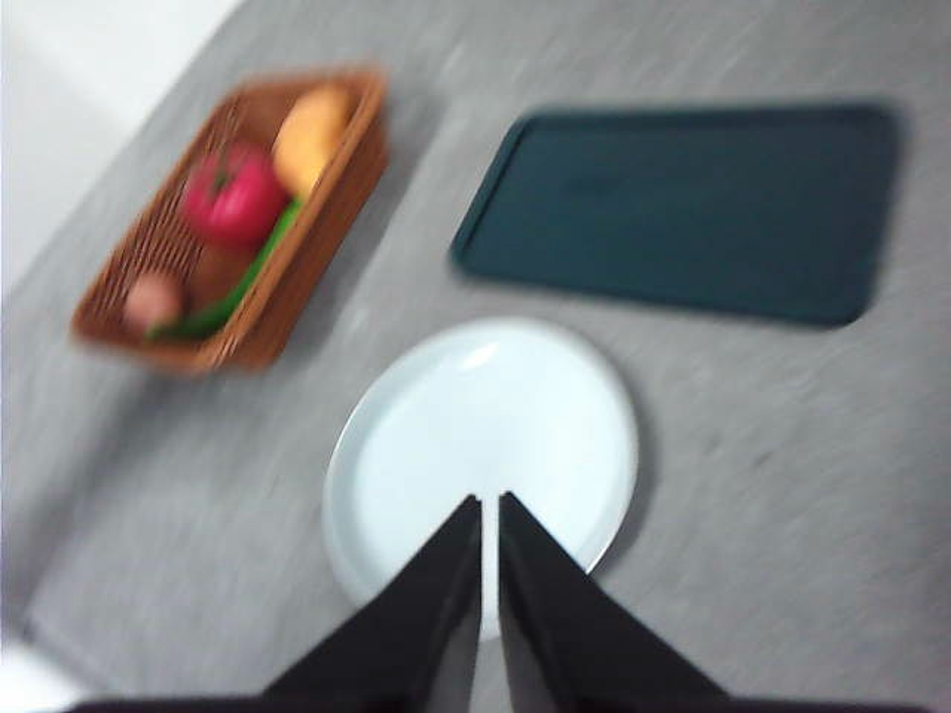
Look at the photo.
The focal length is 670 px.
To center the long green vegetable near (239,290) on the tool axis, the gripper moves 18.5 cm left and 6.5 cm down.
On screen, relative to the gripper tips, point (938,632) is lower.
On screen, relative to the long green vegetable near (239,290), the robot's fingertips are lower.
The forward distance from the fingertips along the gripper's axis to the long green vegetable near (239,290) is 38.1 cm.
